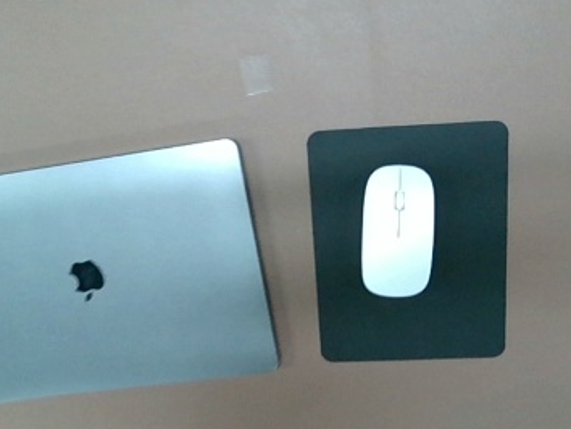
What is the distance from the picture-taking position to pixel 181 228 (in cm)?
53.4

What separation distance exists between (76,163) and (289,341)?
0.785 ft

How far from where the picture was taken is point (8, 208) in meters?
0.547

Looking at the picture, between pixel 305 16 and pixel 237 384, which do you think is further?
pixel 237 384

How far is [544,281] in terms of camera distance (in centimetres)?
52.2

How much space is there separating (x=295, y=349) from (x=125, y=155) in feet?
0.738

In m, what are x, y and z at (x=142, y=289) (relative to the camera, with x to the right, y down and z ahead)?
(-0.125, 0.066, 0.551)

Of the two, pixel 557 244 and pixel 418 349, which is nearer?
pixel 557 244

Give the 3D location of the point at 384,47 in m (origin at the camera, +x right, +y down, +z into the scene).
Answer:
(0.078, -0.131, 0.494)

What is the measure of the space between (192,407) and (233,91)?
294 millimetres

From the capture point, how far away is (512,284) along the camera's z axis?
1.727 ft

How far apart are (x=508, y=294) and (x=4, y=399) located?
0.480 m

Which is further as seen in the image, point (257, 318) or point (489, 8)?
point (257, 318)

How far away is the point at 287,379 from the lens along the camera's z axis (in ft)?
1.868

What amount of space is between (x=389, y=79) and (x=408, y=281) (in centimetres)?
16.7

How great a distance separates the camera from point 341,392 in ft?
1.857

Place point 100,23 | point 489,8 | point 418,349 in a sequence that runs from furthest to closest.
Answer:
point 418,349, point 100,23, point 489,8

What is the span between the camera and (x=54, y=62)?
0.526 m

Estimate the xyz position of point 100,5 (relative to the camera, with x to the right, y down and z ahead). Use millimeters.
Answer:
(-147, -167, 511)

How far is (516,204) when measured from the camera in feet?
1.676

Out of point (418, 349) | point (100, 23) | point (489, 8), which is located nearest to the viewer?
point (489, 8)

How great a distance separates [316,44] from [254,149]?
0.323 ft

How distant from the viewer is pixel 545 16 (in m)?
0.475
